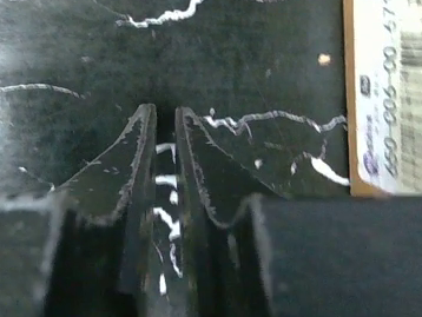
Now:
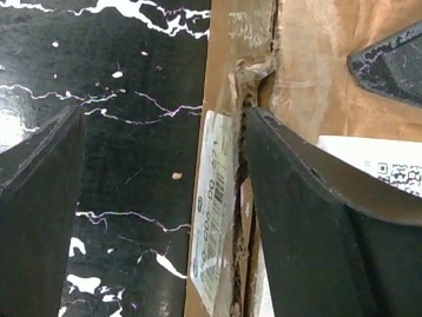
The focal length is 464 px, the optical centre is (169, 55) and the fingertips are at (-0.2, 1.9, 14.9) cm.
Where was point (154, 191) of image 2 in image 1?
[300, 82]
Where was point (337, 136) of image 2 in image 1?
out of view
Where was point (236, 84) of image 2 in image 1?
out of view
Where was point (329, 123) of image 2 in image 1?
out of view
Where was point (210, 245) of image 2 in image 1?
[407, 125]
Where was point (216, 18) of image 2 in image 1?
out of view
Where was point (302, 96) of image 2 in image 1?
out of view
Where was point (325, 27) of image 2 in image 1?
out of view
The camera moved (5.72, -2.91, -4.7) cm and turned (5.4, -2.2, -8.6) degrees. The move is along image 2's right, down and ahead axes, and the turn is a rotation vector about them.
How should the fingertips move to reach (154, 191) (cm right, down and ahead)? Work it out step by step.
Match in image 1: (300, 82)
Lens distortion: small
With the camera's turn undone = (300, 82) rotated by (-5.4, 2.2, 8.6) degrees = (312, 148)
Disparity in x = 312 - 154 = 158 px
Pixels from centre = 312 - 169 = 143 px
Depth = (focal length × move right - pixels from centre × move ahead) / disparity = (464 × 5.72 - 143 × (-4.7)) / 158 = (2654.08 - (-672.1)) / 158 = 3326.18 / 158 = 21.1 cm
Right of the camera = (x - centre x) × depth / focal length = (154 - 169) × 21.1 / 464 = -0.7 cm
Down from the camera = (y - centre y) × depth / focal length = (191 - 55) × 21.1 / 464 = 6.2 cm
From the fingertips = (right, down, depth) - fingertips = (-0.7, 6.2, 21.1) - (-0.2, 1.9, 14.9) = (-0.5, 4.3, 6.2) cm
Would closing now pinch that exact spot? no
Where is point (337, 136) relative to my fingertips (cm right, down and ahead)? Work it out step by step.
Match in image 1: out of view, so can't triangulate
Depth ≈ 15.4 cm
Right of the camera = (x - centre x) × depth / focal length = (337 - 169) × 15.4 / 464 = 5.6 cm
Down from the camera = (y - centre y) × depth / focal length = (136 - 55) × 15.4 / 464 = 2.7 cm
From the fingertips = (right, down, depth) - fingertips = (5.6, 2.7, 15.4) - (-0.2, 1.9, 14.9) = (5.8, 0.8, 0.5) cm
Would closing now pinch that exact spot? no
